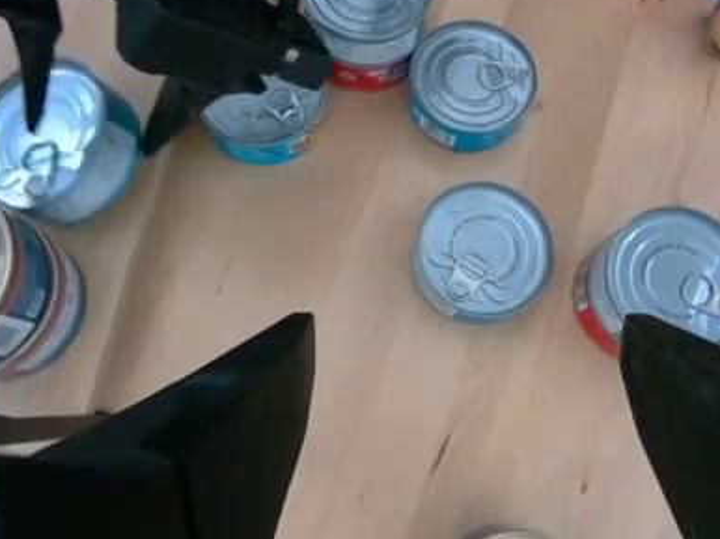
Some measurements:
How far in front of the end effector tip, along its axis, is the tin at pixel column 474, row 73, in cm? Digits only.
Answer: 32.2
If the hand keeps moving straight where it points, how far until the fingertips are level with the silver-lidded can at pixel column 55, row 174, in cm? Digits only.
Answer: 20.2
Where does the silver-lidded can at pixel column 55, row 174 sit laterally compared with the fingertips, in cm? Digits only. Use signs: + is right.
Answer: -18.6
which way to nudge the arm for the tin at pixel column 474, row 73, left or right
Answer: right
